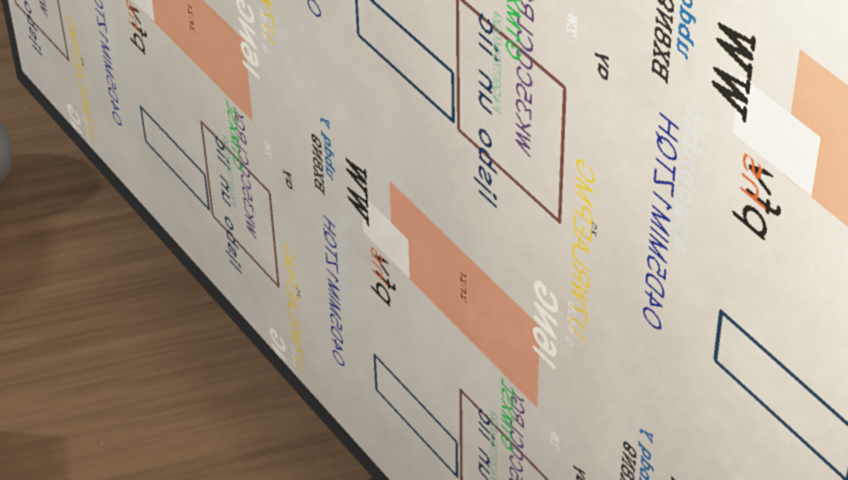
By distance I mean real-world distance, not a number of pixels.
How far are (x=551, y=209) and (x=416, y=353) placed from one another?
0.126m

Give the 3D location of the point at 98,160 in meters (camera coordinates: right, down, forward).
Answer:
(-0.128, -0.031, 0.831)

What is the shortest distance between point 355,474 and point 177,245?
5.34 inches

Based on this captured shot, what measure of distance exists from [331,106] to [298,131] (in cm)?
3.2

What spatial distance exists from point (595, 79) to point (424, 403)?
0.196 m

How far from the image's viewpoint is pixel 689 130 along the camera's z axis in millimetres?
460

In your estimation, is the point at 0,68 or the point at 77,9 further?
the point at 0,68

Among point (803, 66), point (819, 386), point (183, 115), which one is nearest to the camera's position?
point (803, 66)

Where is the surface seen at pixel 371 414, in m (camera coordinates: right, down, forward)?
(-0.017, 0.058, 0.698)

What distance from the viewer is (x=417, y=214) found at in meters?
0.599

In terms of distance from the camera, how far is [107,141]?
2.655 feet

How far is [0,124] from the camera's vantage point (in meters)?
0.974

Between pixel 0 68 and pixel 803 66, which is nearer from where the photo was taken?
pixel 803 66

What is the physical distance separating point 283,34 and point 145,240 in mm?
359

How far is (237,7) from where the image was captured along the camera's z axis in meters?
0.643

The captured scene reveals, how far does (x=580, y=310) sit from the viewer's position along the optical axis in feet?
1.771

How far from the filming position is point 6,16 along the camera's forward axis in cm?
85.1

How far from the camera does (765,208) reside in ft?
1.470

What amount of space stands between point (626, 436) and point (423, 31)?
0.385ft

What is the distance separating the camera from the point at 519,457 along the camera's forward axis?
0.612 meters

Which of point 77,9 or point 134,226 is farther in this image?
point 134,226

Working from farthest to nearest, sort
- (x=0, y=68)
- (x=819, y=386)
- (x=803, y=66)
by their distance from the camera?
(x=0, y=68) > (x=819, y=386) > (x=803, y=66)

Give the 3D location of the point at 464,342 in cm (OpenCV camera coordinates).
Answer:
(1.2, 3.0, 61.0)
